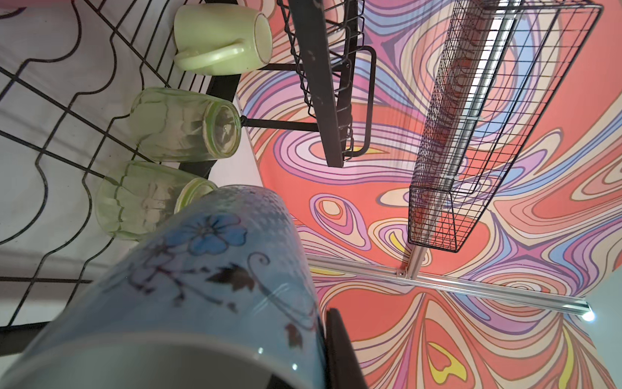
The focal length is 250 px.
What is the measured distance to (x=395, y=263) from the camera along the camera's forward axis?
86.8 centimetres

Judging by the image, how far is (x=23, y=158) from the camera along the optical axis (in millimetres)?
191

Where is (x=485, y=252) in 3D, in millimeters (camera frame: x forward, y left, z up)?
(721, -507, -157)

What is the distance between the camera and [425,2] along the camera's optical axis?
0.375 meters

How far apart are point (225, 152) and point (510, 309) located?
94.1 cm

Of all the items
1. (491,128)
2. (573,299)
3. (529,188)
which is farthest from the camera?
(573,299)

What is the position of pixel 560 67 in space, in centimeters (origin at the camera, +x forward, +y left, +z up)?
(39.2, -41.0, 19.4)

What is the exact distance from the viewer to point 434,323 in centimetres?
76.9

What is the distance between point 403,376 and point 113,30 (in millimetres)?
878

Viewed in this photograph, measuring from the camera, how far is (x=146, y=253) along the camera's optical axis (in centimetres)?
7.1

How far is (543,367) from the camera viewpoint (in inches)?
26.40

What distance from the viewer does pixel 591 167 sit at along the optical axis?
50.1cm

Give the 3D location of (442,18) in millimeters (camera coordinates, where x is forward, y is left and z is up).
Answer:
(385, -212, 265)

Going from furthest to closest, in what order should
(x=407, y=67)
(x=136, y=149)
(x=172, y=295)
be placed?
(x=407, y=67)
(x=136, y=149)
(x=172, y=295)

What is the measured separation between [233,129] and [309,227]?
568mm

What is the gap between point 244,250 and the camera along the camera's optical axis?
0.247ft

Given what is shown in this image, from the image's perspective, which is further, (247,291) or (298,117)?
(298,117)

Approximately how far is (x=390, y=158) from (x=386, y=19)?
0.901 ft

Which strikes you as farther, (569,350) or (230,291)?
(569,350)

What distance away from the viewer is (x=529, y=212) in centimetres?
60.3

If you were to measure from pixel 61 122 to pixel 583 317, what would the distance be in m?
1.216

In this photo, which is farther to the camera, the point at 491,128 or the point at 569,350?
the point at 569,350

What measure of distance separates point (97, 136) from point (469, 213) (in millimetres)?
709
